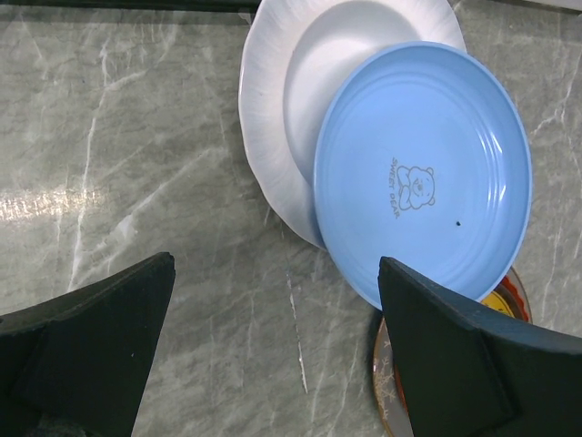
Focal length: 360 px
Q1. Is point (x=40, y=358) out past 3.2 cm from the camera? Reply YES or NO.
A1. YES

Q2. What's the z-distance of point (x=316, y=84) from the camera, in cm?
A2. around 25.6 cm

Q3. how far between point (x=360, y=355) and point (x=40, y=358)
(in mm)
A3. around 284 mm

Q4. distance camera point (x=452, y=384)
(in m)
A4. around 0.081 m

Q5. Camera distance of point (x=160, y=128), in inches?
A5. around 9.8 in

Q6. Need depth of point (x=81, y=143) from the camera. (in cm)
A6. around 22.8 cm

